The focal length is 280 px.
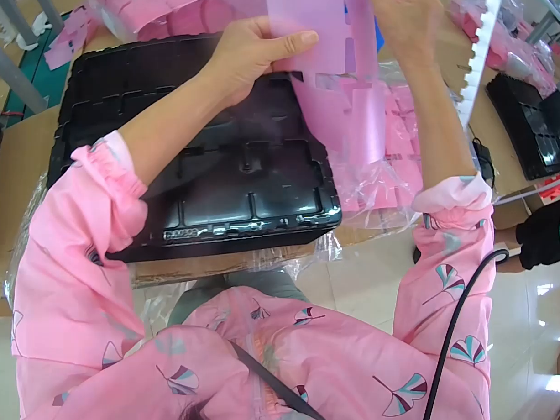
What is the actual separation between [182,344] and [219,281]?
37.2 cm

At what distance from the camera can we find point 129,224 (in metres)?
0.220

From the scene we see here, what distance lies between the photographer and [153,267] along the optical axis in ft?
1.281

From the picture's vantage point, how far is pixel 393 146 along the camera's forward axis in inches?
19.04

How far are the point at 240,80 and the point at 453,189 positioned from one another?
214mm

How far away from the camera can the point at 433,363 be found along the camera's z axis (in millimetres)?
179

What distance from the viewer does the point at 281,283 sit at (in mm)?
610

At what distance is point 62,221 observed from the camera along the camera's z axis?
0.174 m

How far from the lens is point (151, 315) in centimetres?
102.8

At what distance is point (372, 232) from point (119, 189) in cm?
41.1

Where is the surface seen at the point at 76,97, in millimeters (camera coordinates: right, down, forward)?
(-298, -173, 312)

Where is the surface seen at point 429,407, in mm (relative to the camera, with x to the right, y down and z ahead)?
(116, 140, 144)

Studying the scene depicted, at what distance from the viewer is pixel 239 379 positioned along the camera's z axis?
8.57 inches

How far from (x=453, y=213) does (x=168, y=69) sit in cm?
42.9

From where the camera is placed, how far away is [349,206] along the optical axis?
0.378 meters

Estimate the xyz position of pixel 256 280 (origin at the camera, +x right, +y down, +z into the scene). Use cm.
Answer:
(-4.9, 15.6, 60.0)
